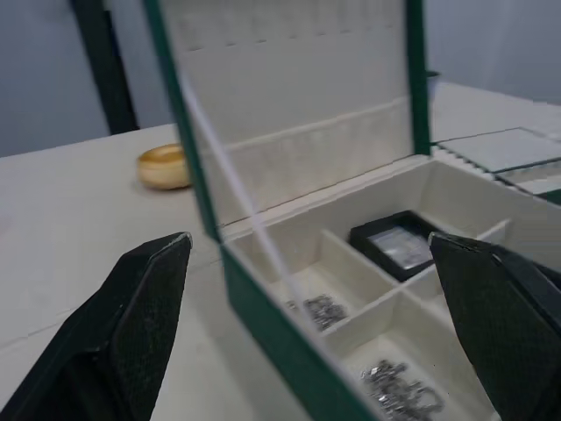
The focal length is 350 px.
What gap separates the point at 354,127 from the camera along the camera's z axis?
28.7 cm

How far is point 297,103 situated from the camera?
0.834ft

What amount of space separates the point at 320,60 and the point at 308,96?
0.095 ft

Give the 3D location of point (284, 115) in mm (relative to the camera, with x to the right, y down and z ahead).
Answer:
(4, -70, 250)

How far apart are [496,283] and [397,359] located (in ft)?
0.54

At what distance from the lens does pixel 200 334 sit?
0.780 ft

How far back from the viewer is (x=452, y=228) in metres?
0.33

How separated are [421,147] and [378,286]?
161 millimetres

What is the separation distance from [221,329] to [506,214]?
9.73 inches

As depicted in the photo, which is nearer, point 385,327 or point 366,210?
point 385,327

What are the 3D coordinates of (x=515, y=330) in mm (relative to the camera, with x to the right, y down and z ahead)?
(47, 23, 67)

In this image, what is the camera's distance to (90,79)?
34.96 inches

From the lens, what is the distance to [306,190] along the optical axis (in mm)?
273

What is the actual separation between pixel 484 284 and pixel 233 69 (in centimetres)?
19.9

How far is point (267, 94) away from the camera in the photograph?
24.0 centimetres

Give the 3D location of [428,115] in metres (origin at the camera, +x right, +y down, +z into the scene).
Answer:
(0.140, -0.090, 0.320)

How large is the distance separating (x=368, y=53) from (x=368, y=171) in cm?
9.9

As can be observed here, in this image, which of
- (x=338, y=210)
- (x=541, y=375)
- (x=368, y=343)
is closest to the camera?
(x=541, y=375)

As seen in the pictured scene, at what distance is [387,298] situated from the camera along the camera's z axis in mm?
213

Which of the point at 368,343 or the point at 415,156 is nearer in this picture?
the point at 368,343

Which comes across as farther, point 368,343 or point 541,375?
point 368,343

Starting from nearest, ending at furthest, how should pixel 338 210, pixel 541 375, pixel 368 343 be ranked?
pixel 541 375, pixel 368 343, pixel 338 210

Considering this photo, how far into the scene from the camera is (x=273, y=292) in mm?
187
